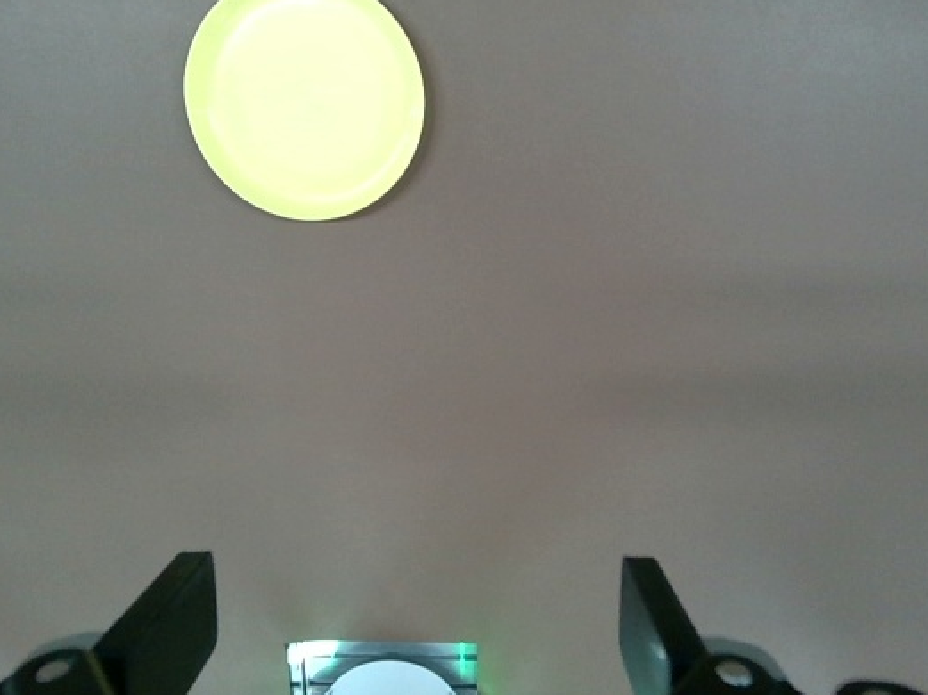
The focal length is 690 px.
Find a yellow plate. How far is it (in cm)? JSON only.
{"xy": [301, 70], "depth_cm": 53.9}
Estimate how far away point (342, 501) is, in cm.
65.4
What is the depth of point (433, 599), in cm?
68.6
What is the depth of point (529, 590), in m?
0.683
